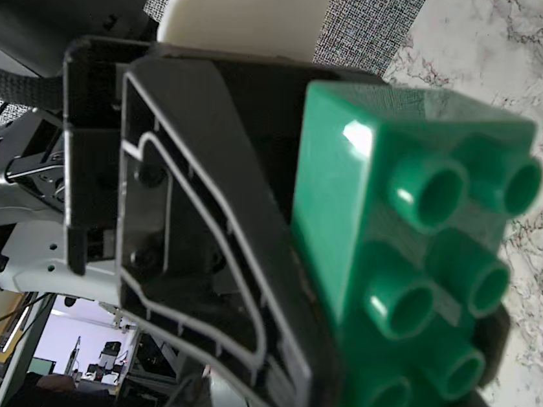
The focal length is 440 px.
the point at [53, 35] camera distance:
16.1 cm
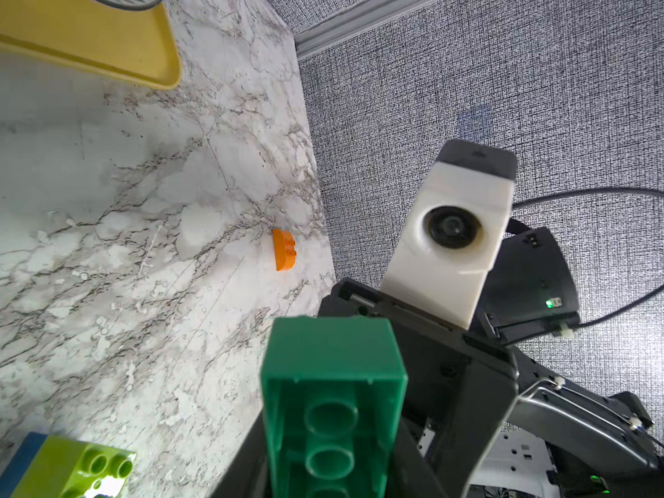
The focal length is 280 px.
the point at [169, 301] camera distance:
24.8 cm
